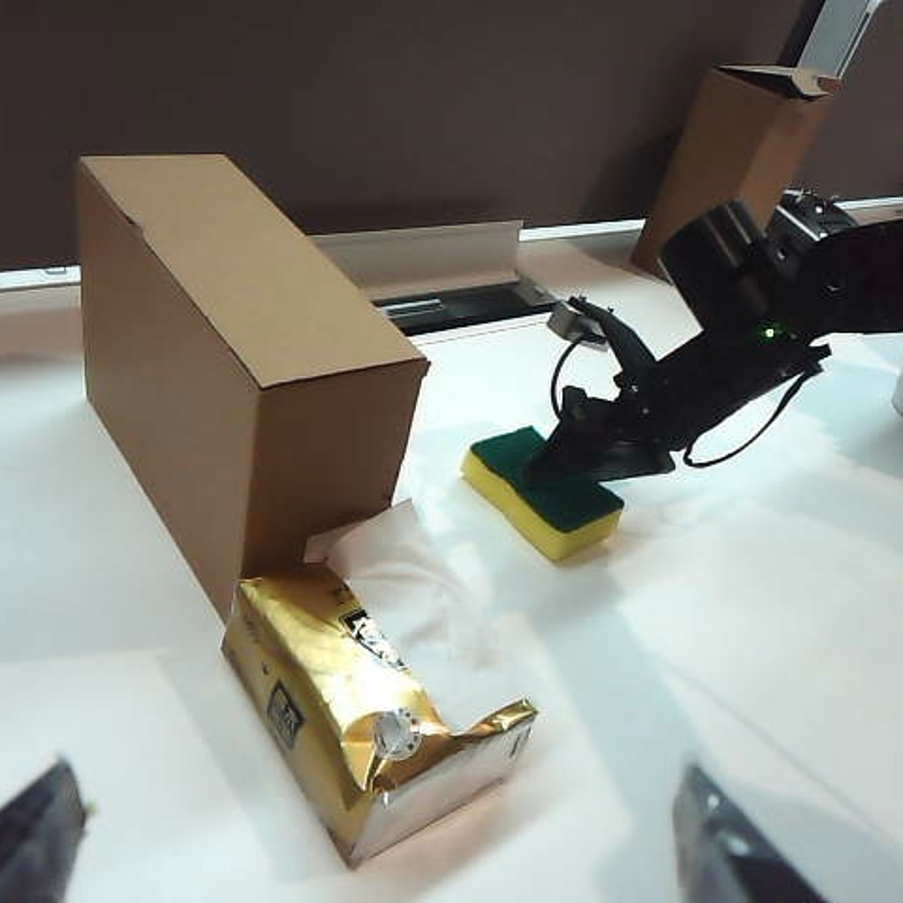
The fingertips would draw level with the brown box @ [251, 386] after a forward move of twenty-eight centimetres.
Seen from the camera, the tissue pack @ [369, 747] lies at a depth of thirty-seven centimetres.
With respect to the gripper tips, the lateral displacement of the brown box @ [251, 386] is eight centimetres left.
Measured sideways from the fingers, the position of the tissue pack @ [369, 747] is three centimetres left.
